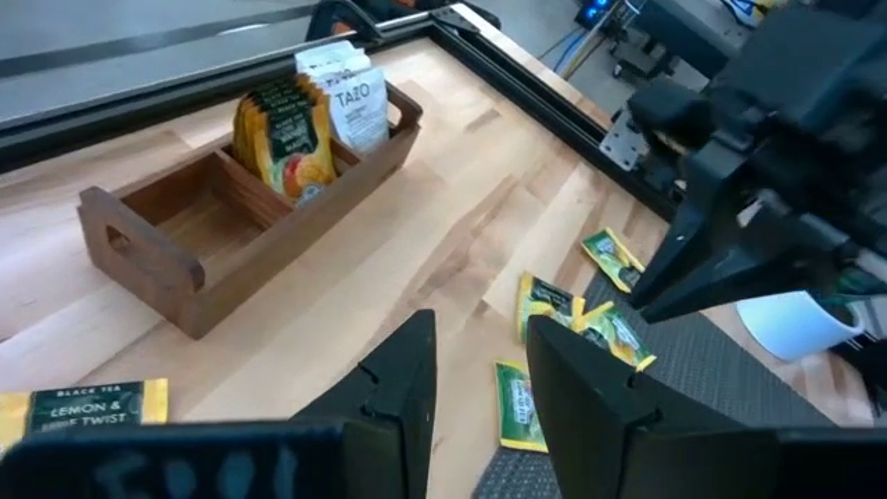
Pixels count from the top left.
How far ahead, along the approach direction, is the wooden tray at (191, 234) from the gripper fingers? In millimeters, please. That'd be 176 millimeters.
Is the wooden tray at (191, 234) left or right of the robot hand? Left, as far as I can tell.
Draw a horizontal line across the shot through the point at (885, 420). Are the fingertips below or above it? The fingertips appear above the point at (885, 420) in the shot.
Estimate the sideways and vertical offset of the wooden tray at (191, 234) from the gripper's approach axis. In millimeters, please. Shift 175 millimeters left and 31 millimeters down.
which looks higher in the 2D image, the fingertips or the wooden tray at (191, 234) In the 2D image, the wooden tray at (191, 234) appears higher than the fingertips.
